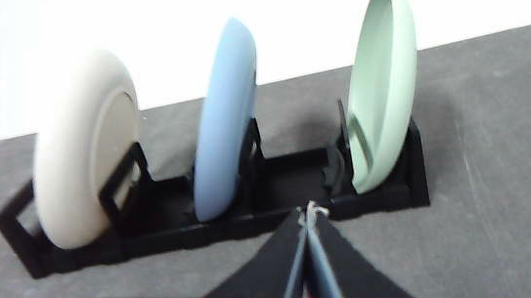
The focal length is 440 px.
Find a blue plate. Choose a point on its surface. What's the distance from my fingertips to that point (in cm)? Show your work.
Where the fingertips would meet: at (311, 218), depth ~ 13.4 cm
Blue plate: at (226, 119), depth ~ 35.3 cm
Forward = object depth - fingertip depth = 35.3 - 13.4 = 21.9 cm
Right of the fingertips ~ -6.8 cm
Down from the fingertips ~ -3.7 cm
Straight-line distance = sqrt(forward**2 + right**2 + down**2) = sqrt(21.9**2 + (-6.8)**2 + (-3.7)**2) = 23.2 cm
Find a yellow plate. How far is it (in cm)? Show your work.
Location: (82, 149)
Edges: (51, 242), (115, 56)
Apparent size = sqrt((115 - 51)**2 + (242 - 56)**2) = 197 px
Real size ~ 17.8 cm
Depth = focal length * real size / apparent size = 440 * 17.8 / 197 = 39.8 cm
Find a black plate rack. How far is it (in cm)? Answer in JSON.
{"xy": [285, 188], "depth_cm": 48.3}
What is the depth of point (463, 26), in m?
0.756
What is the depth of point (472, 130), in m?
0.507
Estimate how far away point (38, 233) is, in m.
0.446
